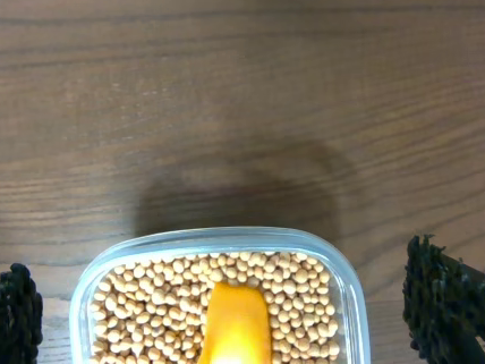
Do we move right or left to line up with the yellow scoop at x=238, y=326? Reply in plain English. Answer: The yellow scoop at x=238, y=326? right.
What vertical jog, in the gripper frame, puts the fingertips in line with the yellow scoop at x=238, y=326? Answer in m. Reply in plain English. Answer: A correction of 0.09 meters down.
Robot self-check: advance 0.15 meters in gripper direction; still short of the yellow scoop at x=238, y=326? Answer yes or no. Answer: no
